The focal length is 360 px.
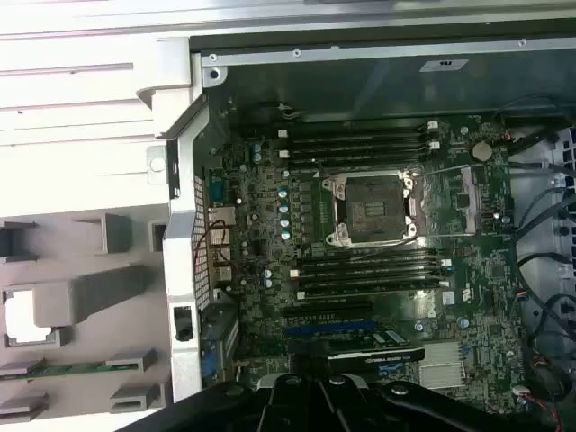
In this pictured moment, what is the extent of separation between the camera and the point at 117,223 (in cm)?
34.3

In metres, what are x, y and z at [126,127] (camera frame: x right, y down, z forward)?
(-0.170, -0.098, 0.372)

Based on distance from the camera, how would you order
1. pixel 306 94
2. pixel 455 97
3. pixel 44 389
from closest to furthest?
pixel 306 94, pixel 455 97, pixel 44 389

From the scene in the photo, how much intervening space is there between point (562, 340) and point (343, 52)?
35.4 centimetres

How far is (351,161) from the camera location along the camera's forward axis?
35.9 cm

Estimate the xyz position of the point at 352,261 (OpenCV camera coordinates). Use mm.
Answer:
(64, 41, 355)

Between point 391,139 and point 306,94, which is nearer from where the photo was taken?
point 306,94

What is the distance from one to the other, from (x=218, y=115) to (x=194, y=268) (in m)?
0.12

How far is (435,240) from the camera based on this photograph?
14.11 inches

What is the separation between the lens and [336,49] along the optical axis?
0.694 ft

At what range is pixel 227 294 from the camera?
34.9 centimetres

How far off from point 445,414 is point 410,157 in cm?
29.7

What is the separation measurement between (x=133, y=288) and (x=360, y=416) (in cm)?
29.8

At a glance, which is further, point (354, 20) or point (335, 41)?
point (354, 20)

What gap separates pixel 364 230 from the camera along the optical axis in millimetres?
355

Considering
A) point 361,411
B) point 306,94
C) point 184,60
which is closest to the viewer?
point 361,411

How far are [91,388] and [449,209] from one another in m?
0.41

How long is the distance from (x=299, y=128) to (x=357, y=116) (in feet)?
0.20

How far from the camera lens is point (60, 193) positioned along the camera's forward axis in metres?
0.37

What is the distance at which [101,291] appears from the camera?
269 mm

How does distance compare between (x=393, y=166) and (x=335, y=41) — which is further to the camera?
(x=393, y=166)

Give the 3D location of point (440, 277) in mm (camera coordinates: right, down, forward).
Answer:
(150, 56, 349)

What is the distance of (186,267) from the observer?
203 millimetres
